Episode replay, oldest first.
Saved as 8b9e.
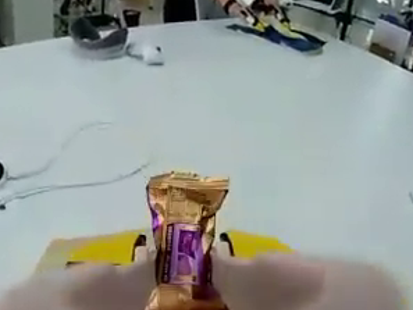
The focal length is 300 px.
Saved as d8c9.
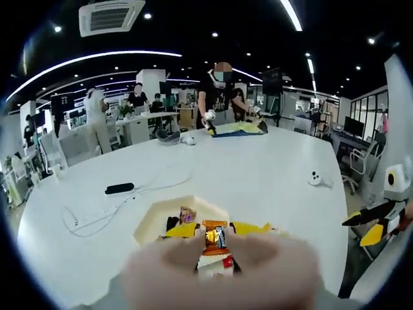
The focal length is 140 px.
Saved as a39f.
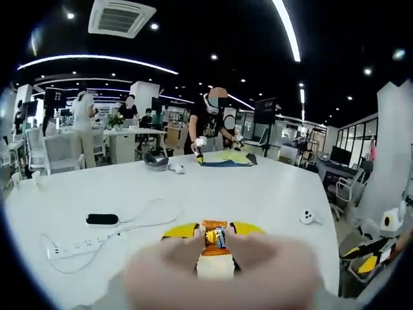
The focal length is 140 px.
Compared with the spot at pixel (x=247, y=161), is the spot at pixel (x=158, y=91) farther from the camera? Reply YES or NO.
YES.
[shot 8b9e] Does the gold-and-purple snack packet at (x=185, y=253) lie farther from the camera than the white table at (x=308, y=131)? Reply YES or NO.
NO.
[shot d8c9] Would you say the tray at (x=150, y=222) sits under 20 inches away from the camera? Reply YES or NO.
YES.
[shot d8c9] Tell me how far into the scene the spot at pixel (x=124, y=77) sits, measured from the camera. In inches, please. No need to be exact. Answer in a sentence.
The camera is separated from the spot at pixel (x=124, y=77) by 170 inches.
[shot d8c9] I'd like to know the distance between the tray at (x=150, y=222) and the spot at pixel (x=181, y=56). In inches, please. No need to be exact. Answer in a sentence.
Measured point to point, the tray at (x=150, y=222) and the spot at pixel (x=181, y=56) are 181 inches apart.
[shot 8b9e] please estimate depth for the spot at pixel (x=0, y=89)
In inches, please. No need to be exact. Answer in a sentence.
The camera depth at the spot at pixel (x=0, y=89) is 19 inches.
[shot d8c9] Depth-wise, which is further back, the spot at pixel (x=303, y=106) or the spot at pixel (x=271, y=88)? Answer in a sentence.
When the spot at pixel (x=303, y=106) and the spot at pixel (x=271, y=88) are compared by camera distance, the farther is the spot at pixel (x=303, y=106).
